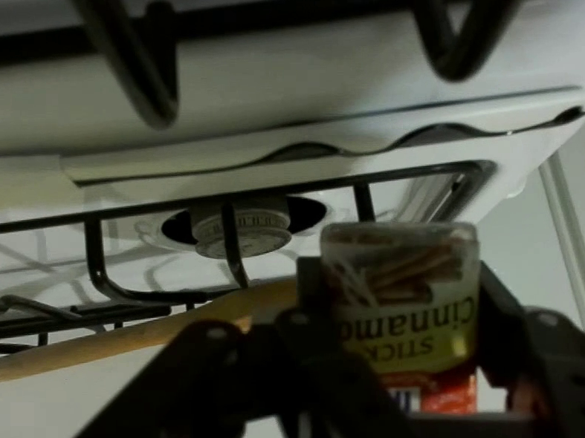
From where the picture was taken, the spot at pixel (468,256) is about 0.14 m away.
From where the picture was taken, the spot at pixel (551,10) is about 0.13 m away.
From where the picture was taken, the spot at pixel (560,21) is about 0.13 m away.
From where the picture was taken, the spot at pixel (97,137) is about 0.15 m away.
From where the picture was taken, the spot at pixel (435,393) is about 0.15 m away.
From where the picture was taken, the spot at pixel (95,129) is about 0.15 m away.
